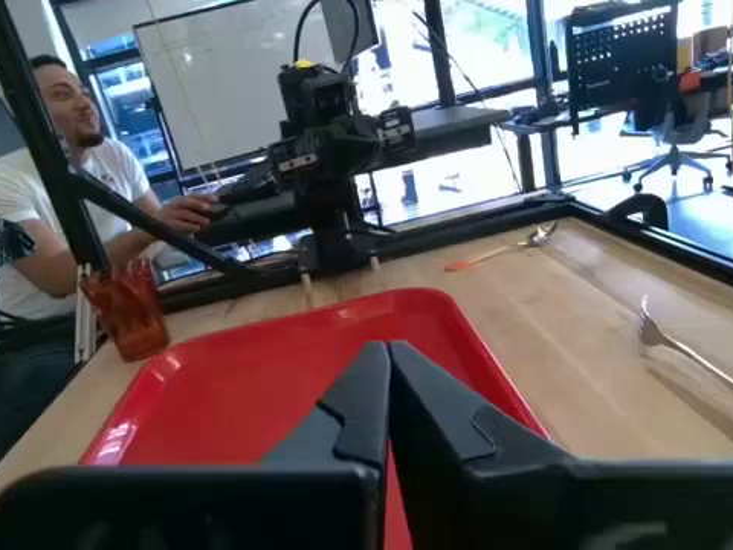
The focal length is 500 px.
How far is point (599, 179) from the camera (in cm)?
334.3
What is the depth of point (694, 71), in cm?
228.9
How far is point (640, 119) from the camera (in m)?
2.830
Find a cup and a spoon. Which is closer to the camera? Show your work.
Cup: pixel (118, 289), depth ~ 62.0 cm
Spoon: pixel (542, 231), depth ~ 73.0 cm
Compare the depths: 62.0 < 73.0
Answer: cup
